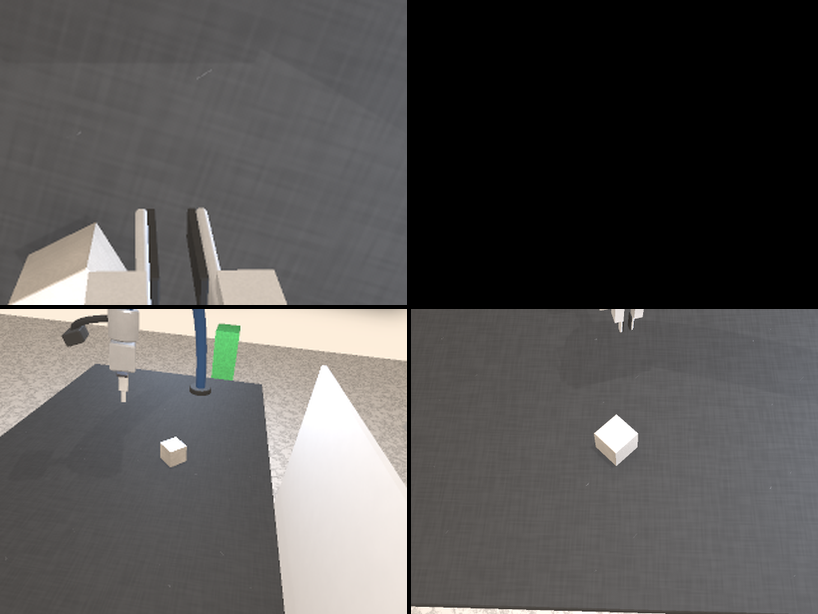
1. Quick one: depth of the block at 60,290?
I'd say 28.5 centimetres.
2. How far from the spot at 298,247 is the block at 60,290?
Roughly 15.6 centimetres in a straight line.
3. The spot at 32,138 — depth?
That's 30.5 centimetres.
4. Which is nearer in depth, the spot at 69,24 or the spot at 298,247?
It's the spot at 69,24.
